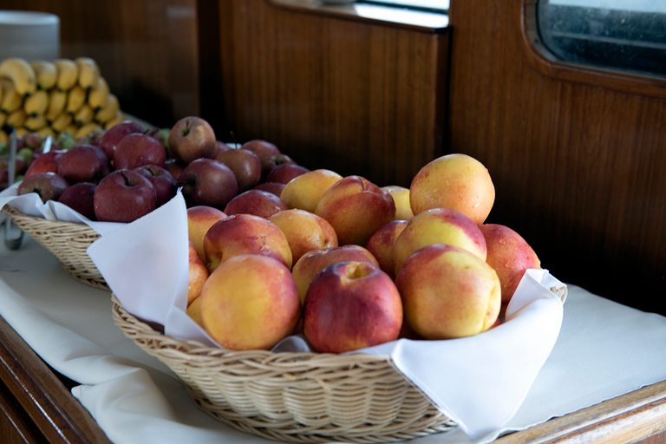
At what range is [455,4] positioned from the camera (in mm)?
1071

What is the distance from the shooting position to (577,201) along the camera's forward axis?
3.12 ft

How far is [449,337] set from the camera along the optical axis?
542mm

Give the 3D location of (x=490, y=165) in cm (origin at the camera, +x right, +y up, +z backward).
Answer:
(27, 10, -107)

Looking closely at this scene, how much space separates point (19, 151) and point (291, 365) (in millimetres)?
1174

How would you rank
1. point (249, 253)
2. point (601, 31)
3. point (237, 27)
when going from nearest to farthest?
point (249, 253) → point (601, 31) → point (237, 27)

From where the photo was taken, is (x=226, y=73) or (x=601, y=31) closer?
(x=601, y=31)

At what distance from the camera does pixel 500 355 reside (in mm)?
524

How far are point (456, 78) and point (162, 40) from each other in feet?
3.52

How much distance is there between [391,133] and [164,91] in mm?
953

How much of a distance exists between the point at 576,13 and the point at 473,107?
0.22m

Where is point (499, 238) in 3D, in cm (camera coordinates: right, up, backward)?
(18, -2, -65)

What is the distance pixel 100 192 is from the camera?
2.83ft

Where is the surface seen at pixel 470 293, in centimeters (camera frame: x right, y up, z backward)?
(12, -6, -53)

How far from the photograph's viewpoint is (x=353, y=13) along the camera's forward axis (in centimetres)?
126

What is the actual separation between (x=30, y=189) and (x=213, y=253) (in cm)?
46

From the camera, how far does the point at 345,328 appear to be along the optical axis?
20.0 inches

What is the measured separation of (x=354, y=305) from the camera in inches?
20.1

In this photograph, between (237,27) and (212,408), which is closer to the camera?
(212,408)

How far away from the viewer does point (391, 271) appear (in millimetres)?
670

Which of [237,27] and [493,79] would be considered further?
[237,27]

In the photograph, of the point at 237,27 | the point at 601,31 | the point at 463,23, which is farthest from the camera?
the point at 237,27

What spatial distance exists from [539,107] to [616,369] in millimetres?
444
